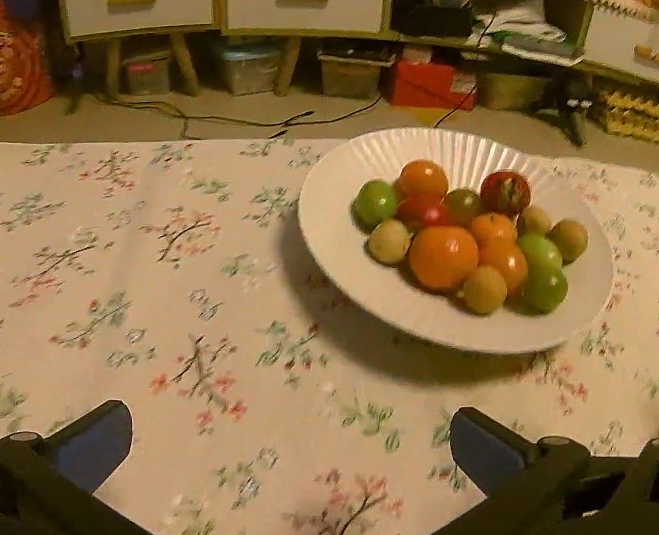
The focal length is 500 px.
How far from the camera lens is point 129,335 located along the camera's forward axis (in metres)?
0.27

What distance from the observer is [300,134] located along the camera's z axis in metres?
1.11

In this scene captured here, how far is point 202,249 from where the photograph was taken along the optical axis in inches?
12.93

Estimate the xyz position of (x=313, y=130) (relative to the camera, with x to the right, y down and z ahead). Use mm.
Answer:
(-35, -317, 1124)

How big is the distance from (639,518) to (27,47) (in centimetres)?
147.0

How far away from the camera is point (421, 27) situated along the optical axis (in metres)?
1.09

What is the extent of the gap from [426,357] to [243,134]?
0.92 metres

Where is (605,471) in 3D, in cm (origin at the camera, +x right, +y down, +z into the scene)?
(5.6, 3.9, 8.2)

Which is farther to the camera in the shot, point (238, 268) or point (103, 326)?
point (238, 268)

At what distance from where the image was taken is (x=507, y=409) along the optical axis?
0.839 feet

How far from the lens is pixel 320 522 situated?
209mm

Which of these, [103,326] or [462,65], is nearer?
[103,326]

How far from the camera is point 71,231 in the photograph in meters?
0.33

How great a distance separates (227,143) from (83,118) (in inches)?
36.74

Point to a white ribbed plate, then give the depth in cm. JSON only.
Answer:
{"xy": [340, 252], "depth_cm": 29.6}

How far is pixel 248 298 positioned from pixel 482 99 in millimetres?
1199

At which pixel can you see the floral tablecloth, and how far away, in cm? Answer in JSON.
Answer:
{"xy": [106, 272], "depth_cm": 30.5}

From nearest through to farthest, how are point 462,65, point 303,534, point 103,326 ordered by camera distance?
point 303,534 → point 103,326 → point 462,65

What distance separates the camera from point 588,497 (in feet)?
0.27
